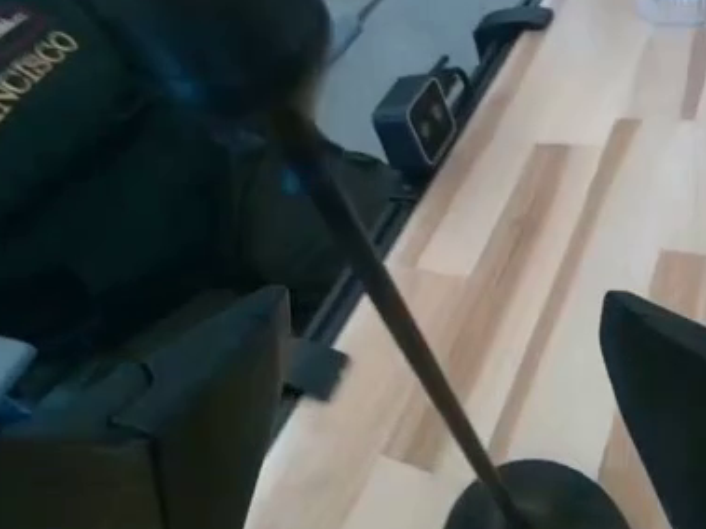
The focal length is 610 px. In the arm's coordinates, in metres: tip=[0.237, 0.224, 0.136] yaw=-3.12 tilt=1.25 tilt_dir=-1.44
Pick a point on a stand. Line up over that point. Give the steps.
Stand: pixel (535, 501)
Where the gripper would land: (449, 314)
Error right in the picture ≈ -0.005 m (as if seen from straight overhead; perspective puts the point's pixel right of the landing spot)
Error up in the picture ≈ 0.026 m (as if seen from straight overhead; perspective puts the point's pixel below the landing spot)
Picture right, in the arm's axes = (cos(yaw), sin(yaw)) = (cos(-3.12), sin(-3.12)) = (-1.000, -0.022)
Picture up, in the arm's axes = (-sin(yaw), cos(yaw)) = (0.022, -1.000)
Move = error right · picture right + error up · picture up = -0.005 · (-1.000, -0.022) + 0.026 · (0.022, -1.000) = (0.006, -0.026) m
Goal = tip + move = (0.237, 0.224) + (0.006, -0.026) = (0.243, 0.198) m
Distance to move = √(0.006² + (-0.026)²) = 0.027 m
Lined up before moving (within 0.02 m)? 0.027 ≥ 0.02, so no
